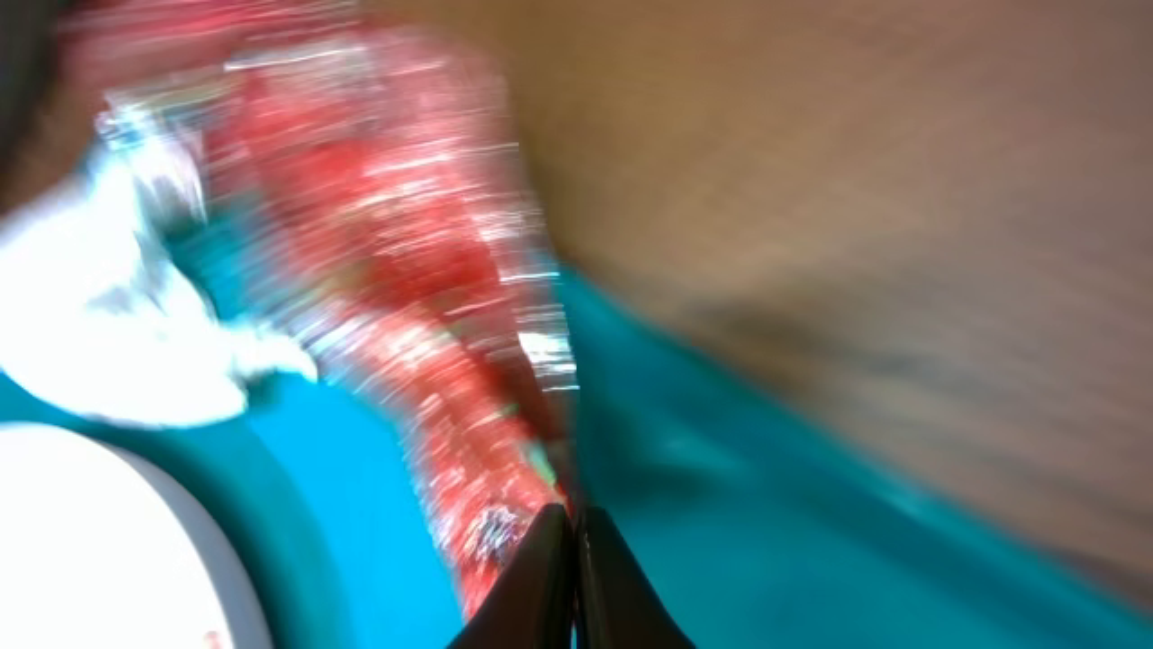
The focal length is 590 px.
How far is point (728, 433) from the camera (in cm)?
13.7
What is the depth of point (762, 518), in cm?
13.2
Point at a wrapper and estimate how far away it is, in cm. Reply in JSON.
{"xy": [334, 110], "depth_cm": 17.3}
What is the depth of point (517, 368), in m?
0.147
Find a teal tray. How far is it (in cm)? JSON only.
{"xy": [806, 556], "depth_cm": 12.9}
